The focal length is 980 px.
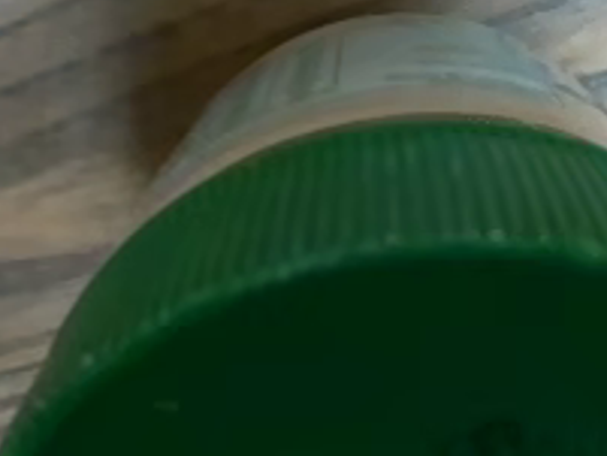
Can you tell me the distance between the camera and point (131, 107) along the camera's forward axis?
137mm

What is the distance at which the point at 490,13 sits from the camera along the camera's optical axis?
0.130 meters

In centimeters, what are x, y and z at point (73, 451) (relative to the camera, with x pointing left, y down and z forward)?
(1.3, 1.3, 5.8)

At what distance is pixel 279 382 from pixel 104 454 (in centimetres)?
1.1

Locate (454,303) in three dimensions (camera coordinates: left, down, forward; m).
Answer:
(-0.009, 0.004, 0.054)

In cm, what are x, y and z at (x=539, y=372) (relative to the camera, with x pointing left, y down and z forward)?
(-1.4, 0.8, 5.5)

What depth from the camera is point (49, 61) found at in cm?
13.6

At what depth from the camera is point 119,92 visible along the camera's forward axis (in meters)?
0.137

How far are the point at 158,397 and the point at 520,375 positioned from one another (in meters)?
0.021

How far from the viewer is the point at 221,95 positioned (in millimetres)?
129

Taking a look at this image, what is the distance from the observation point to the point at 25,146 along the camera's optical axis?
0.140 m

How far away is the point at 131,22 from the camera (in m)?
0.133

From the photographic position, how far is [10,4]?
0.134 m

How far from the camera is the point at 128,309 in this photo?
60mm
